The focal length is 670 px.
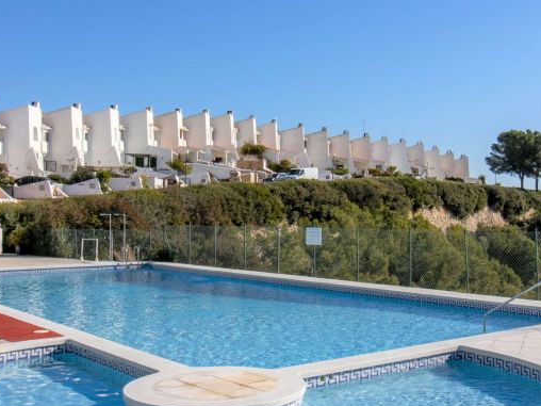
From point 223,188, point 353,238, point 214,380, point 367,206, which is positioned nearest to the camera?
point 214,380

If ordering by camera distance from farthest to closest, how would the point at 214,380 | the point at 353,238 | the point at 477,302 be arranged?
the point at 353,238
the point at 477,302
the point at 214,380

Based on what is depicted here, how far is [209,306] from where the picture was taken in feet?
48.2

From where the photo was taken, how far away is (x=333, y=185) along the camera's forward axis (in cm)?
3861

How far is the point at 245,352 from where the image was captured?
10043mm

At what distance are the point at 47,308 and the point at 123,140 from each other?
47631 millimetres

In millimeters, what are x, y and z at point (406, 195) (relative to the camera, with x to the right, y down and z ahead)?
(8737, -432, 42145)

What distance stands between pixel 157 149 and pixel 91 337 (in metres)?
51.4

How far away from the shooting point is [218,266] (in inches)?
840

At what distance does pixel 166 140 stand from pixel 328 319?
52350 mm

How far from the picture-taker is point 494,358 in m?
8.43

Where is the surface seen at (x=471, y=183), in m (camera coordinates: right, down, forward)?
(15.02, -1.38, 48.87)

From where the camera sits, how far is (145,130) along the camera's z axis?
60840 millimetres

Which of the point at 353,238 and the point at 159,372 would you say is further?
the point at 353,238

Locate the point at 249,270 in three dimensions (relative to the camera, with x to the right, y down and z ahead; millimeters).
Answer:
(-595, 2064, 20268)

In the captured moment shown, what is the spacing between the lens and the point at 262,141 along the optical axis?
236ft

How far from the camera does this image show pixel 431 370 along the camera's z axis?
8.55 m

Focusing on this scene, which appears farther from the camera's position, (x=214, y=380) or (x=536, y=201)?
(x=536, y=201)

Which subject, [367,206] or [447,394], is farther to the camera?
[367,206]

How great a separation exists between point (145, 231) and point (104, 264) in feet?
6.93

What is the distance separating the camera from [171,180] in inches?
1696

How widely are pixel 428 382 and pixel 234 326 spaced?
16.1ft

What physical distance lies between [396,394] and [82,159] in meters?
53.7
